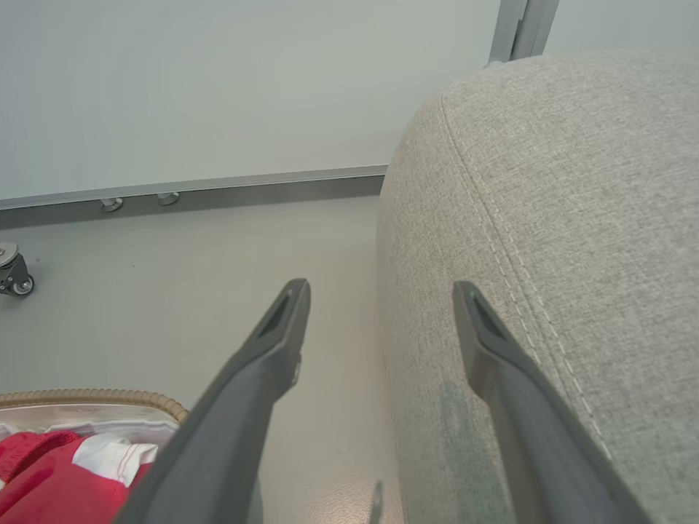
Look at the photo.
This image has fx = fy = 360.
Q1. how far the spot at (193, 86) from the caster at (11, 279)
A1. 39.8 cm

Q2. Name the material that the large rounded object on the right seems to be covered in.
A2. Woven fabric

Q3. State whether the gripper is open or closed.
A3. The gripper is open.

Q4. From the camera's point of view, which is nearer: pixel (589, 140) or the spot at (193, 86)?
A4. pixel (589, 140)

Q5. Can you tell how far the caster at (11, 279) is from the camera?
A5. 53.7 cm

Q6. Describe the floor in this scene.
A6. The floor is smooth, plain and light grey.

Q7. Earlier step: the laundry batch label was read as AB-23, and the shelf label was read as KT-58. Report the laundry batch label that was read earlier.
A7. The laundry batch label was AB-23.

